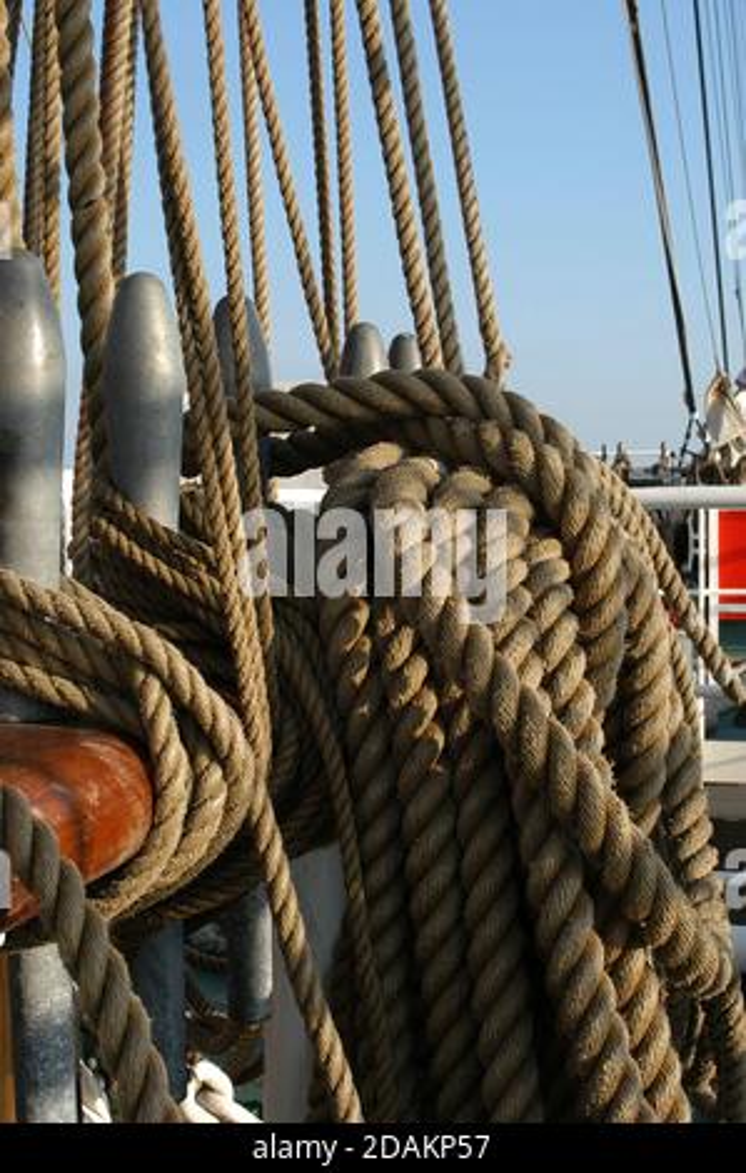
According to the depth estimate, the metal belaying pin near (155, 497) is 116.8 cm from the camera.
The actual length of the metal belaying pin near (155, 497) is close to 43.0 cm.
